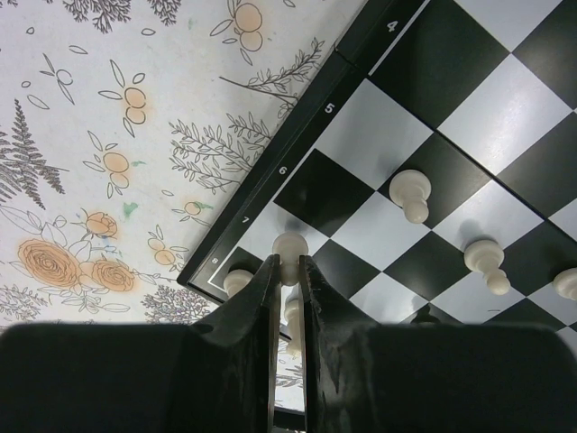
Input: The white pawn located at (x=483, y=254): nearer than 2 inches to the end effector's fingertips? Reply YES or NO.
Output: NO.
Input: How far must you still advance to be level with the cream-white pawn located at (x=289, y=245)?
Output: About 0.4 inches.
